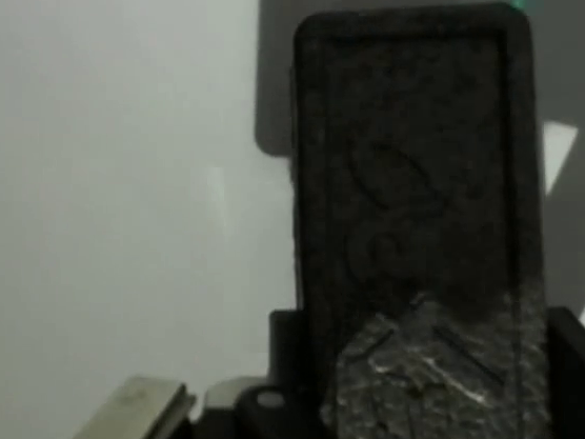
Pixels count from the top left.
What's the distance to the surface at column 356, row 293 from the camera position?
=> 6.3 in.
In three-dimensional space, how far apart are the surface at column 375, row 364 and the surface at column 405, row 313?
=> 0.5 in.
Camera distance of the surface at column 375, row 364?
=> 6.2 in.
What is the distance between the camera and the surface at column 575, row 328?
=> 5.9 in.
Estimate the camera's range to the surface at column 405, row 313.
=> 6.3 in.
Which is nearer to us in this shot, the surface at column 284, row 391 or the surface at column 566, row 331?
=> The surface at column 284, row 391.
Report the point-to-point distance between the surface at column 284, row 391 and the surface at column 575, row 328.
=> 2.5 in.
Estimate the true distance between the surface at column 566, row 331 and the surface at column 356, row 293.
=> 1.7 in.
